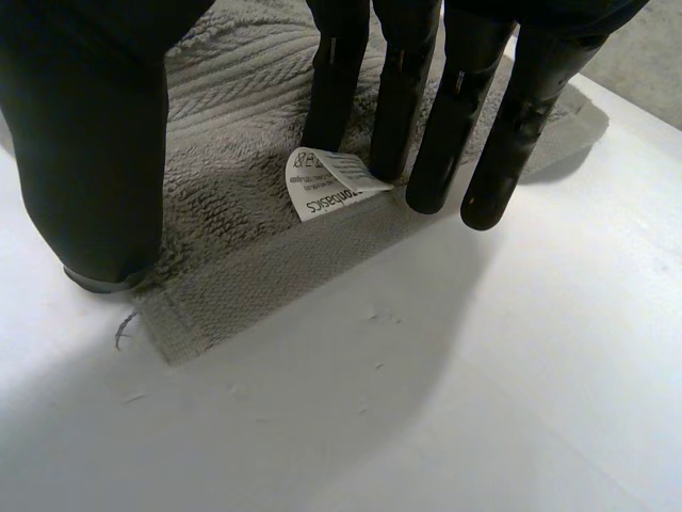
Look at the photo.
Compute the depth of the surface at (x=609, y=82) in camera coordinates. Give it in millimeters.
Around 514 millimeters.
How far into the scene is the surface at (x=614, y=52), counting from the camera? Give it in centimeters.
Its depth is about 50 centimeters.
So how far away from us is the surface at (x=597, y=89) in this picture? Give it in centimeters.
Roughly 50 centimeters.
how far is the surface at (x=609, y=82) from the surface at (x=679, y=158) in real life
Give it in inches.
Around 8 inches, point to point.
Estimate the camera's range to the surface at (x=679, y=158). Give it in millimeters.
372 millimeters or so.
